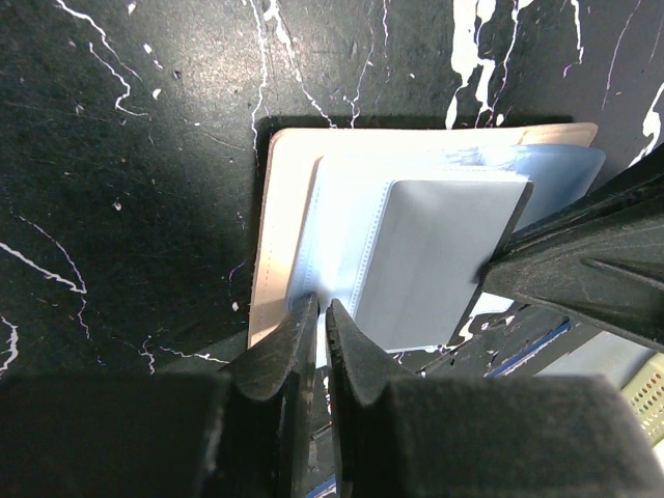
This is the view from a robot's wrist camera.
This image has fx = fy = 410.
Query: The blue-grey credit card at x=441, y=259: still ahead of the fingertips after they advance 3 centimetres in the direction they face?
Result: no
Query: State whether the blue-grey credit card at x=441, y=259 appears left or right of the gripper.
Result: right
